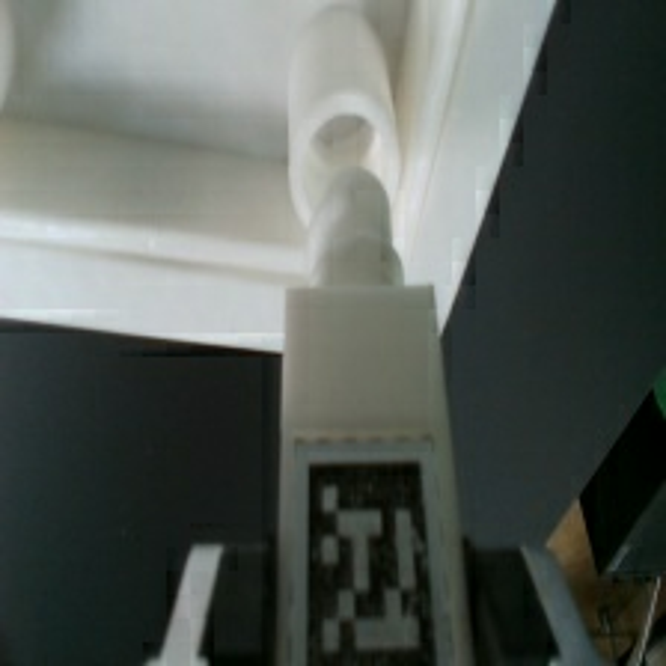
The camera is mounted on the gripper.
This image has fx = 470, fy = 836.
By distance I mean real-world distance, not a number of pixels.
| Euclidean point [185, 459]–point [492, 441] | 17.0 cm |
| Euclidean point [509, 233]–point [170, 426] | 16.9 cm |
| Euclidean point [224, 423]–point [16, 515] | 12.9 cm |
| point [185, 459] depth (from camera) | 25.2 cm |
